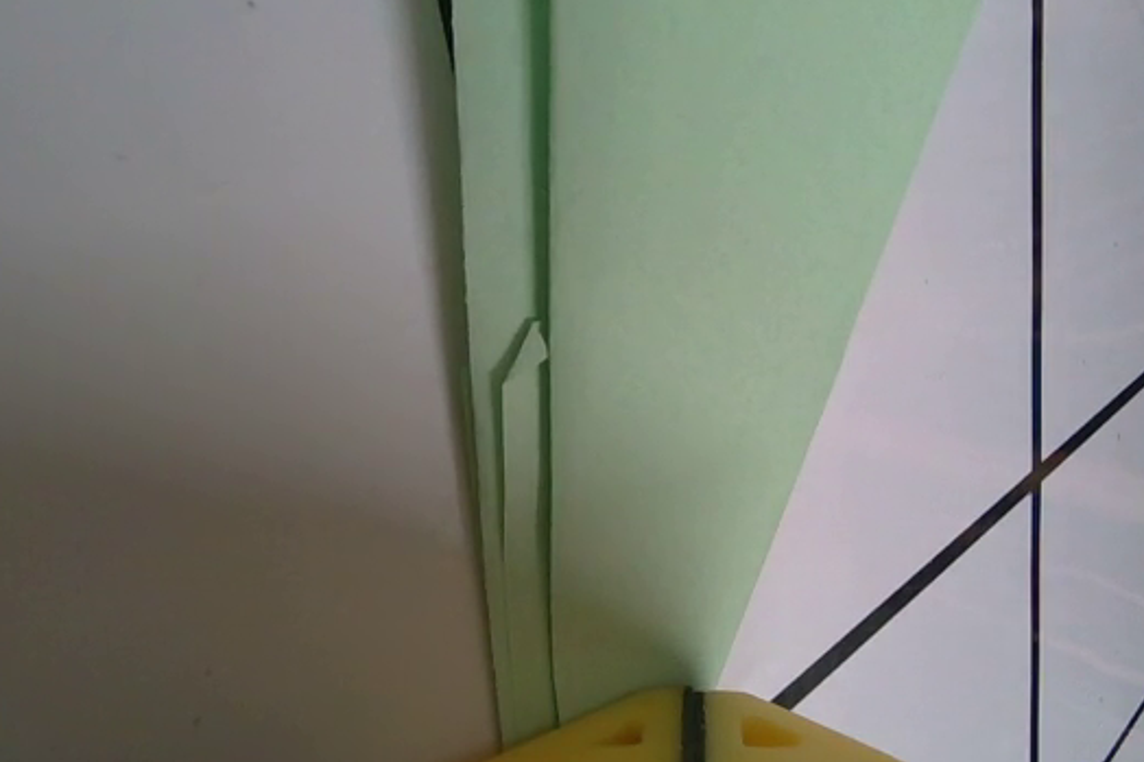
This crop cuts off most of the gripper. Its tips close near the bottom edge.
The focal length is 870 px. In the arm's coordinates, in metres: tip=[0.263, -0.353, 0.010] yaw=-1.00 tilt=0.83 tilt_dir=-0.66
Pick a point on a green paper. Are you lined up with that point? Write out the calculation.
Green paper: at (758, 42)
Going straight down, the gripper lands at: (668, 721)
Gap right in the picture ~ 0.006 m
Gap up in the picture ~ 0.071 m
Picture right, in the arm's axes = (cos(yaw), sin(yaw)) = (cos(-1.00), sin(-1.00)) = (0.540, -0.841)
Picture up, in the arm's axes = (-sin(yaw), cos(yaw)) = (0.841, 0.540)
Move = gap right * picture right + gap up * picture up = 0.006 * (0.540, -0.841) + 0.071 * (0.841, 0.540) = (0.063, 0.033) m
New position = tip + move = (0.263, -0.353) + (0.063, 0.033) = (0.326, -0.320) m
Distance to move = sqrt(0.063**2 + 0.033**2) = 0.071 m
Lined up (within 0.02 m)? 0.071 >= 0.02, so no
